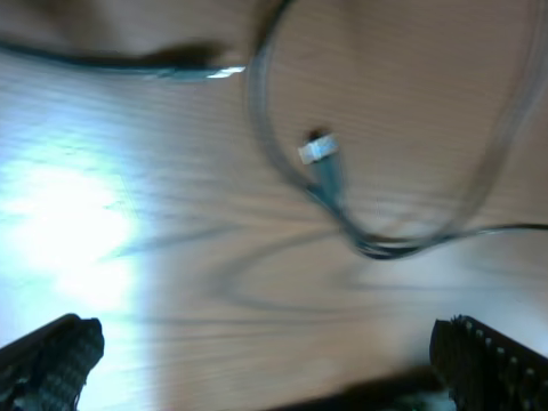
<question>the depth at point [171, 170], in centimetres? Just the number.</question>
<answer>17.3</answer>
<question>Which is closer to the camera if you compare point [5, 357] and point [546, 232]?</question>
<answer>point [5, 357]</answer>
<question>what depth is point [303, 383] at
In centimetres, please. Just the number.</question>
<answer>33.1</answer>
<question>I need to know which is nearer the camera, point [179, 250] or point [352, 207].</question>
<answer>point [179, 250]</answer>
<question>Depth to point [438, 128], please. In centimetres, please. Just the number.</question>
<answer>22.9</answer>
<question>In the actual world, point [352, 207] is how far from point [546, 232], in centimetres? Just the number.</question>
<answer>25.6</answer>
